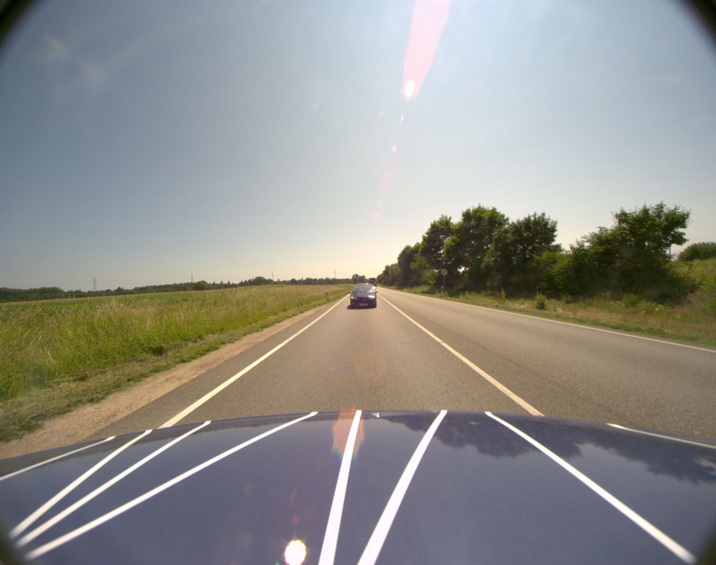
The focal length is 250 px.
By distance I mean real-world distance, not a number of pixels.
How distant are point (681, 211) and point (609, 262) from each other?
10.6 ft

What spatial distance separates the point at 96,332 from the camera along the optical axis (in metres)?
7.19

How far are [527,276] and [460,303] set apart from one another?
6.16 m

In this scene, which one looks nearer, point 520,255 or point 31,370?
point 31,370

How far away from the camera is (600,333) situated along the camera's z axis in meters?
7.35

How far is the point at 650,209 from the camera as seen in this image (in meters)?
11.9

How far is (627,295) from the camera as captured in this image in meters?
12.0

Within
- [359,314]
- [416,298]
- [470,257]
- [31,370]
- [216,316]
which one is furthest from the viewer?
[470,257]

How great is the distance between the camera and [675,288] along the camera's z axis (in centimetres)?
1046

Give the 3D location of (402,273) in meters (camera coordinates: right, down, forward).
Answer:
(11.14, -3.03, 64.64)

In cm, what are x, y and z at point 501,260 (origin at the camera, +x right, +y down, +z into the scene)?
(1190, -205, 2110)

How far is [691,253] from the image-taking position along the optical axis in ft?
173

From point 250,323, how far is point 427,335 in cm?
828

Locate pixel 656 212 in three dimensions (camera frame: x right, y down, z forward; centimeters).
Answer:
(1479, -364, 1251)

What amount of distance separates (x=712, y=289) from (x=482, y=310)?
744 cm

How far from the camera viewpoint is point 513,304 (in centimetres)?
1493

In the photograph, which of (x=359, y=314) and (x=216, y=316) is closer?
(x=216, y=316)

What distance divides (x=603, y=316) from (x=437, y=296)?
14.2 metres

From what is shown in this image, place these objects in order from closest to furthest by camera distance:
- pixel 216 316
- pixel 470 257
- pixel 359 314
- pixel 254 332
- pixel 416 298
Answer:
1. pixel 254 332
2. pixel 216 316
3. pixel 359 314
4. pixel 416 298
5. pixel 470 257

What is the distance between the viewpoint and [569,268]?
47.9ft

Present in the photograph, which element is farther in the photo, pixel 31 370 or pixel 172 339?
pixel 172 339

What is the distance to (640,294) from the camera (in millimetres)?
11601

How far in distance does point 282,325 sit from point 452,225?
3034cm
